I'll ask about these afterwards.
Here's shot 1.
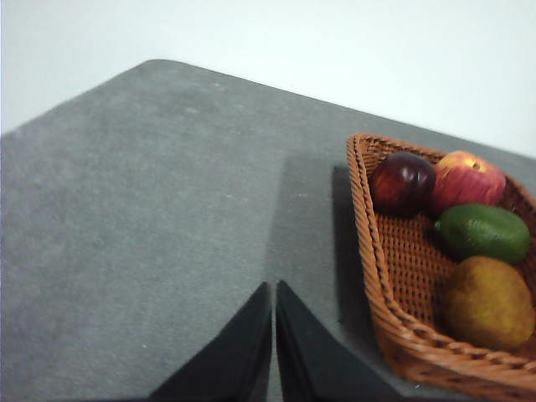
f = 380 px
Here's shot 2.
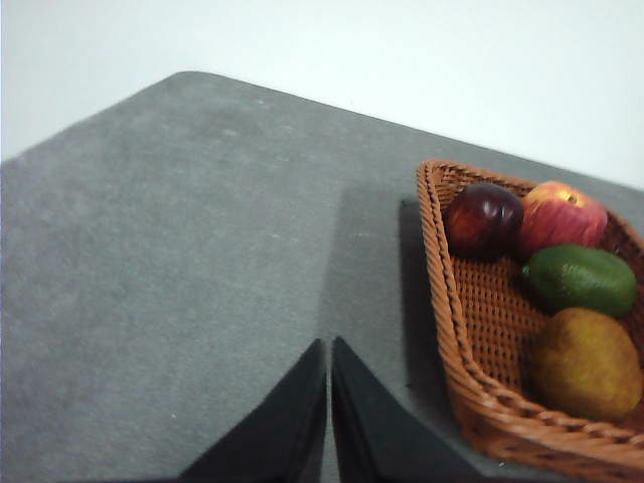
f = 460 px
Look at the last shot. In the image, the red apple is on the right.
